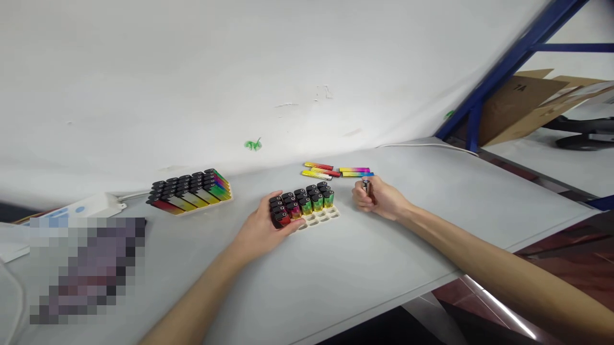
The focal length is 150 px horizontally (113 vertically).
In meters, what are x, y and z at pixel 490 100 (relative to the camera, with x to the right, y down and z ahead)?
(0.497, -0.265, 0.423)

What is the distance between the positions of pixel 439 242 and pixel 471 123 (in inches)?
19.67

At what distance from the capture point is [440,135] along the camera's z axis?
56.5 centimetres

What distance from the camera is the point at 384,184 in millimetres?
267

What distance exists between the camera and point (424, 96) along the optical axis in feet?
1.31

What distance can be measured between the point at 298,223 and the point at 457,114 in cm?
64.3

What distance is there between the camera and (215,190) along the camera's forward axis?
29.9 centimetres

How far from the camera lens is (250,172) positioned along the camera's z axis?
16.36 inches

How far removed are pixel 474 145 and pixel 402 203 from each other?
0.48m

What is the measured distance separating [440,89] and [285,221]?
1.827 ft

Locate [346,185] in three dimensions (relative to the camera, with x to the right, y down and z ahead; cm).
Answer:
(9.4, 4.2, 39.5)

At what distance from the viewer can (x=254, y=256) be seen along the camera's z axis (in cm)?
22.7

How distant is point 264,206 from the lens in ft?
0.84

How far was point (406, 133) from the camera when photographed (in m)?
0.51

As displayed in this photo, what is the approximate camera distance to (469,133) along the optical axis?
18.74 inches

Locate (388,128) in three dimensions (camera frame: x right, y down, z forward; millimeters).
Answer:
(237, -178, 463)
